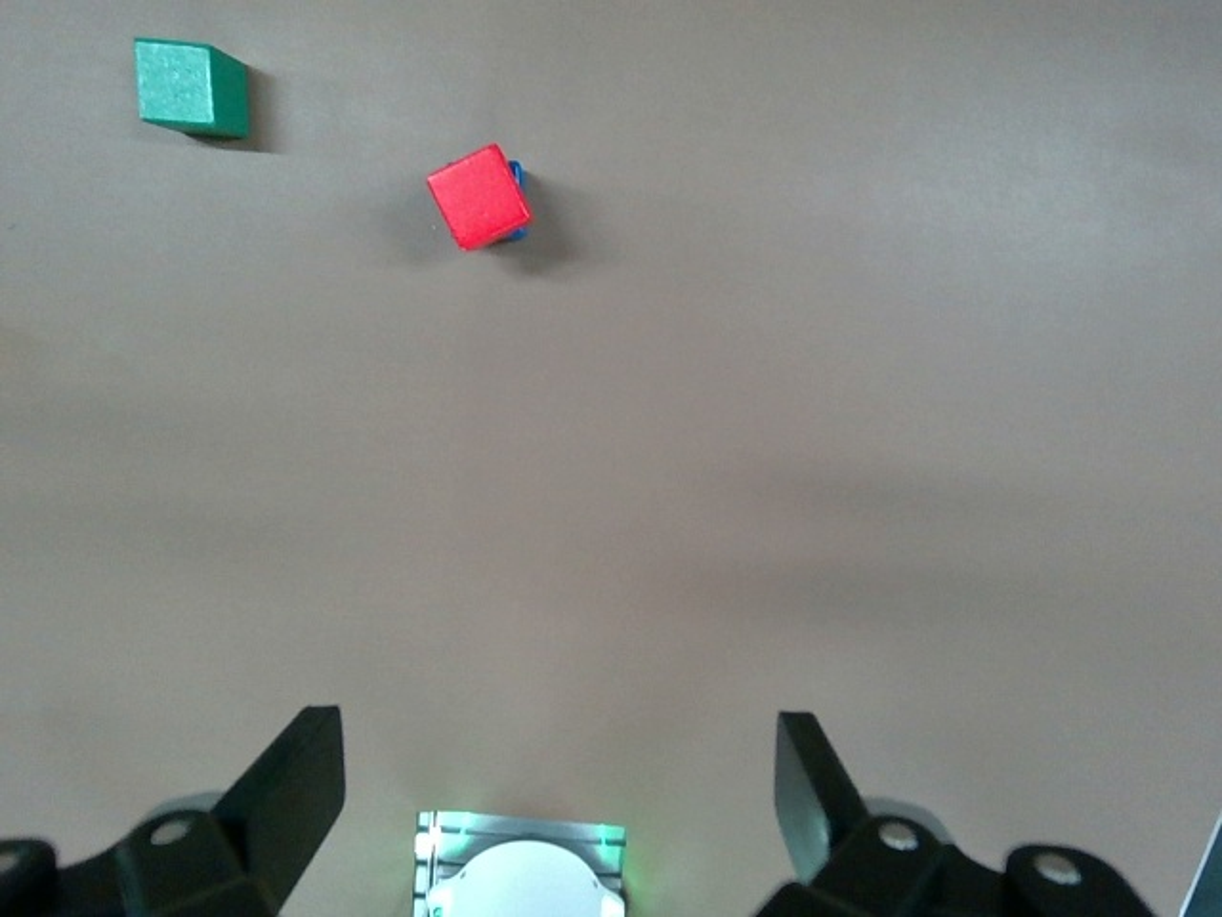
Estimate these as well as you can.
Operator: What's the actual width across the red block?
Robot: 0.048 m
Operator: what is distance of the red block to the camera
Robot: 0.452 m
